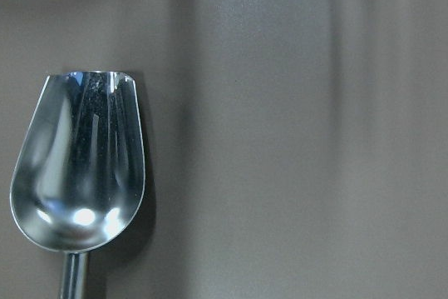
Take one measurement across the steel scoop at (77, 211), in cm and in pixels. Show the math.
True size: about 9.0 cm
Edge pixels: (12, 211), (139, 211)
Size in pixels = 139 - 12 = 127 px
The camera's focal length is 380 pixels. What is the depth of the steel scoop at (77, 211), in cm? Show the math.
Distance = focal length * true size / size in pixels = 380 * 9.0 / 127 = 26.9 cm
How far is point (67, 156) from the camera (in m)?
0.293
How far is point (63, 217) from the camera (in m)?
0.286
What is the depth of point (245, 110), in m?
0.331
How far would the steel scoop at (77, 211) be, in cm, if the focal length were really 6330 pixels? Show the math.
Distance = focal length * true size / size in pixels = 6330 * 9.0 / 127 = 448.6 cm
